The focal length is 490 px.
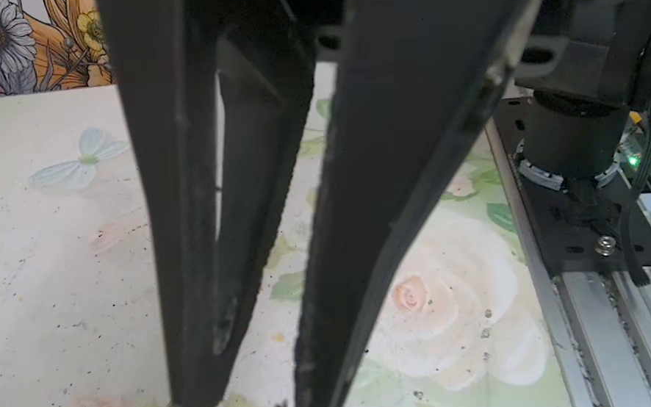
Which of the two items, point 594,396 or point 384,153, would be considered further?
point 594,396

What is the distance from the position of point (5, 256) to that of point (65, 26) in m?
0.41

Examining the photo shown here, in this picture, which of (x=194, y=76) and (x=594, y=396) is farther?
(x=594, y=396)

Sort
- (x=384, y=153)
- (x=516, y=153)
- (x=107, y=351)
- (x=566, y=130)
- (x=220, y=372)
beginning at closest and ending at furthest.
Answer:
1. (x=384, y=153)
2. (x=220, y=372)
3. (x=107, y=351)
4. (x=566, y=130)
5. (x=516, y=153)

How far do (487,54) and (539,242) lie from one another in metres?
0.35

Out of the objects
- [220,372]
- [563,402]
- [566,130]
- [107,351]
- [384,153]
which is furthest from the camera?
[566,130]

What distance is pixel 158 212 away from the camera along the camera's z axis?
0.07 metres

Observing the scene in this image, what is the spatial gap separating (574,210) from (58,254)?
41.9 cm

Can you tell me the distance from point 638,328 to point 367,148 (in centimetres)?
32.8

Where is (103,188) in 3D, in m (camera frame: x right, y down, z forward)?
(-0.231, -0.015, 0.485)

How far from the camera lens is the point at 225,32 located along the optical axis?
2.99 inches

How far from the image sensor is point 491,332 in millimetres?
330

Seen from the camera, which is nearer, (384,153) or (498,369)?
(384,153)

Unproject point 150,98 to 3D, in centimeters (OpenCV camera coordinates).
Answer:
(-2.5, -1.4, 6.8)

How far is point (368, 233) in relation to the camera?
0.212 feet

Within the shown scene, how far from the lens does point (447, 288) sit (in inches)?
14.11

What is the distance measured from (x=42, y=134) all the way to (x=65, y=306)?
0.30m

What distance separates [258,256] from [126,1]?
5.1 centimetres

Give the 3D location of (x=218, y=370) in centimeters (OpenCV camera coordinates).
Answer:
(-2.0, 2.8, 8.6)

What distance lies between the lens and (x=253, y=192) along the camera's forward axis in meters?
0.10

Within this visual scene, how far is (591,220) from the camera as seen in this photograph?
37.8 centimetres

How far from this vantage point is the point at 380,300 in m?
0.08

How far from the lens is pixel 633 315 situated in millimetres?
332
